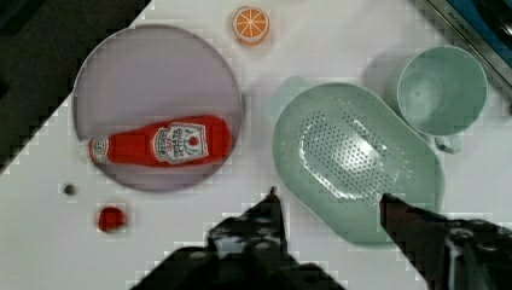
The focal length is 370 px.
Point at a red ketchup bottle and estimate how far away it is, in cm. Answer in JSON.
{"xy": [187, 141], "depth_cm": 52.3}
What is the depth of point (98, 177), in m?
0.575
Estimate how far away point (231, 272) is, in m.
0.106
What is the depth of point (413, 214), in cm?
15.3
